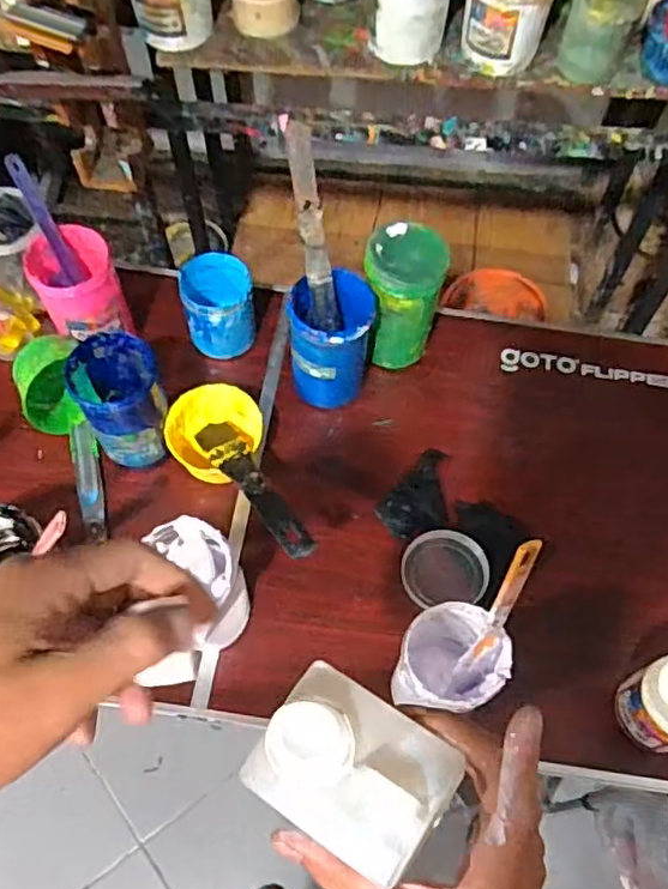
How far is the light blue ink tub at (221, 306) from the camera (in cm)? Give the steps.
Edges: (217, 251), (217, 361)
Physical size ≈ 14.3 cm
Apparent size = 361 − 251 = 110 px
Focal length ≈ 700 px
Distance from the camera = focal length × physical size ÷ apparent size = 700 × 14.3 ÷ 110 = 91.0 cm
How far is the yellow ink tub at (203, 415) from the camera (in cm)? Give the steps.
Edges: (215, 383), (215, 485)
Physical size ≈ 12.4 cm
Apparent size = 485 − 383 = 102 px
Distance from the camera = focal length × physical size ÷ apparent size = 700 × 12.4 ÷ 102 = 85.1 cm
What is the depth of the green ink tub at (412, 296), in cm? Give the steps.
Edges: (404, 221), (404, 369)
Physical size ≈ 18.7 cm
Apparent size = 369 − 221 = 148 px
Distance from the camera = focal length × physical size ÷ apparent size = 700 × 18.7 ÷ 148 = 88.4 cm
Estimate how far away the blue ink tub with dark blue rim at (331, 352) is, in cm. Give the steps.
Edges: (332, 269), (346, 406)
Physical size ≈ 17.0 cm
Apparent size = √((346 − 332)² + (406 − 269)²) = 138 px
Distance from the camera = focal length × physical size ÷ apparent size = 700 × 17.0 ÷ 138 = 86.2 cm
